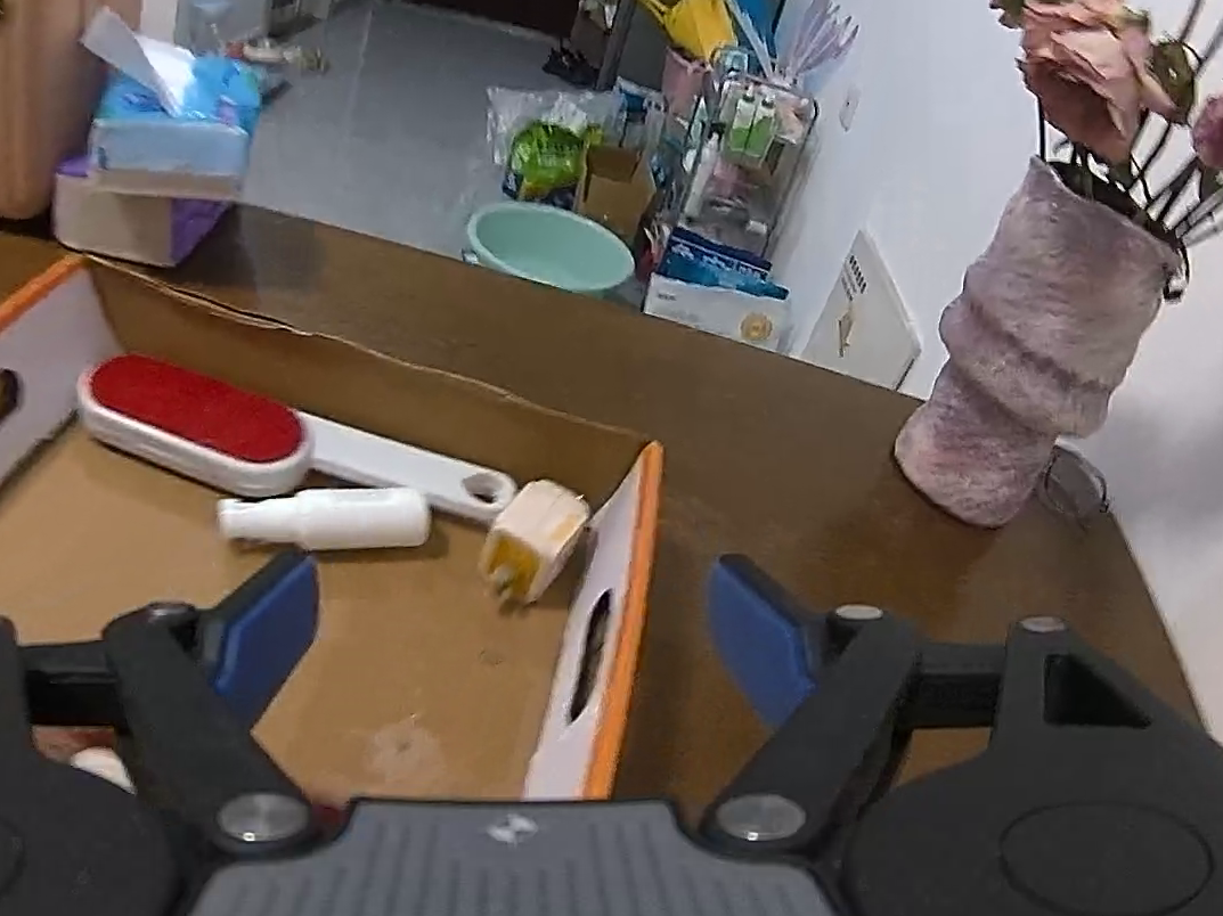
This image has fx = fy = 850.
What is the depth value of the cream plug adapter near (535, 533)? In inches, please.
I'd say 15.1 in.
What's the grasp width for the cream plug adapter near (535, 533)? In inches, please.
Somewhere near 1.5 in.
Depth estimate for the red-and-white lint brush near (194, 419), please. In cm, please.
Close to 40.4 cm.
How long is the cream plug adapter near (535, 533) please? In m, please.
It comes to about 0.060 m.
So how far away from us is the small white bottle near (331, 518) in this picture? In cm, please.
38.2 cm or so.
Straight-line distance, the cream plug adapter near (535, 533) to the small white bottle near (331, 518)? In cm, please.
Looks like 9.4 cm.
